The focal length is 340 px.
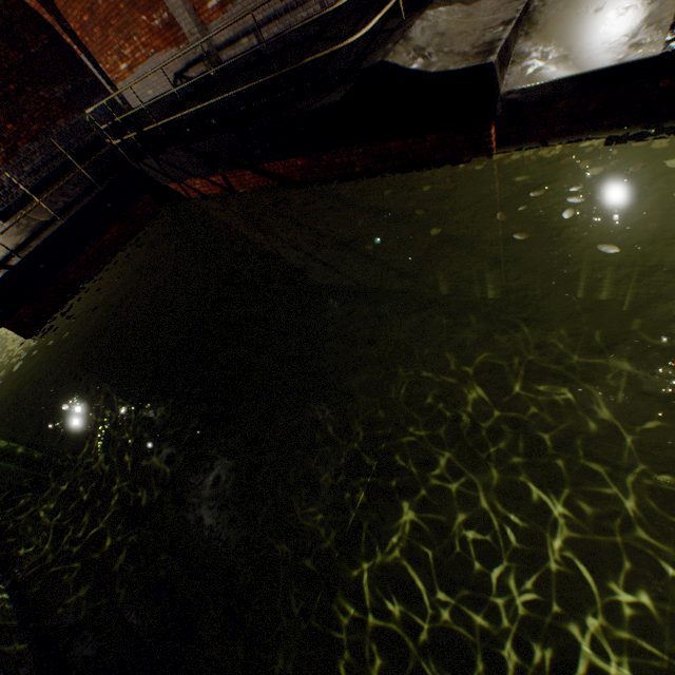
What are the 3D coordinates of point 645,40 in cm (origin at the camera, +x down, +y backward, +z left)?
(-304, -346, -316)

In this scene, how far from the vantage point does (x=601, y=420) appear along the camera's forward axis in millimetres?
5613

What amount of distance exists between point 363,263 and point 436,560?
6061 millimetres

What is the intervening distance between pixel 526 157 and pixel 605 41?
1277 millimetres

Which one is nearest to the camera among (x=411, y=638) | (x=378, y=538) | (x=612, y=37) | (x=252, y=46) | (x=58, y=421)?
(x=612, y=37)

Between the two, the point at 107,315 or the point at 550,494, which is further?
the point at 107,315

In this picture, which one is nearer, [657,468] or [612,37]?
[612,37]

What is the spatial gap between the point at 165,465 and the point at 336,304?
6352 millimetres

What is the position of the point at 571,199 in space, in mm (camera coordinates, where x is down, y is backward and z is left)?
(-1477, -3621, -2506)

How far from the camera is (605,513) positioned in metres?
5.11

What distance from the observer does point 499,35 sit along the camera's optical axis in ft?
13.6

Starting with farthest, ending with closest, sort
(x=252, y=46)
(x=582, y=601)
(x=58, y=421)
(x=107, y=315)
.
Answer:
(x=58, y=421), (x=107, y=315), (x=252, y=46), (x=582, y=601)

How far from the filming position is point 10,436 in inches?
375

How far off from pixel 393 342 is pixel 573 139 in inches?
192

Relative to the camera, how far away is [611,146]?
415cm

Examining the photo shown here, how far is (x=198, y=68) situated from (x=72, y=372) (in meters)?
11.7

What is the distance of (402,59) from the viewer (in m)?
4.30

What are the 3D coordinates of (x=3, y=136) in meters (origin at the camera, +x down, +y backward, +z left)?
(-5.12, -8.60, 8.51)

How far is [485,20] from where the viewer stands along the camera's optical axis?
456 centimetres

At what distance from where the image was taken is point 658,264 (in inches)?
191

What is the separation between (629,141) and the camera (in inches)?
159

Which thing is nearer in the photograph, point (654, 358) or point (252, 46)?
point (654, 358)

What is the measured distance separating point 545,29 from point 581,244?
2.92 m
